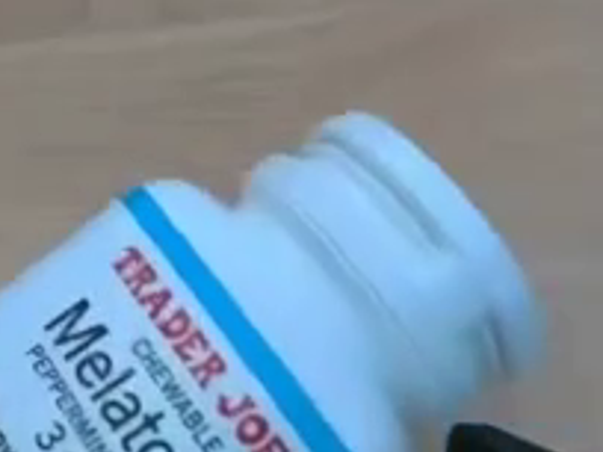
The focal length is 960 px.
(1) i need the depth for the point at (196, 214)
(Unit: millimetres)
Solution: 104
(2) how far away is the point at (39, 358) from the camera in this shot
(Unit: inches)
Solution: 3.8
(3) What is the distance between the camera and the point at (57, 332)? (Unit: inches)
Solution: 3.9
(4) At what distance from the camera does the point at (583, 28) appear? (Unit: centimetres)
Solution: 15.8
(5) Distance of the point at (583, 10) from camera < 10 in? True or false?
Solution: true
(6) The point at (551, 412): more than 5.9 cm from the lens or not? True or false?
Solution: true
